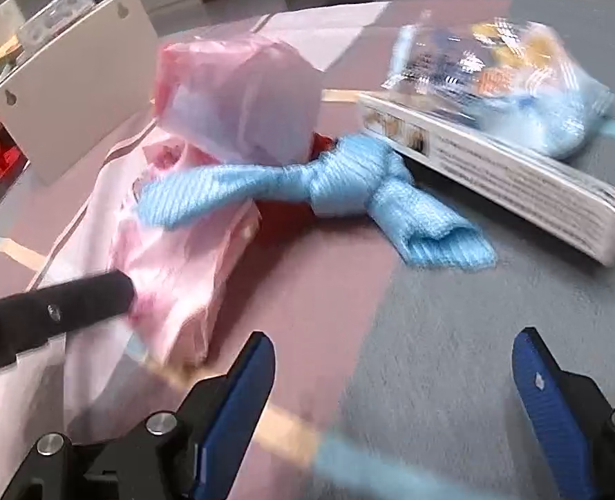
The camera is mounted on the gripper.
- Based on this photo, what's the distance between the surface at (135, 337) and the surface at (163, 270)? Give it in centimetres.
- Around 5.3 cm
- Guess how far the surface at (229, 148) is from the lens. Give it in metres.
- Around 0.188 m
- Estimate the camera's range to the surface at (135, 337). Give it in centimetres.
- Around 21.6 cm
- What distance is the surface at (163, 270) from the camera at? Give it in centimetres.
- Around 19.1 cm
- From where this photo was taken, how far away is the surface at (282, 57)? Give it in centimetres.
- Around 18.0 cm
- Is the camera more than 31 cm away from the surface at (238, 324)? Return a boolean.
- False
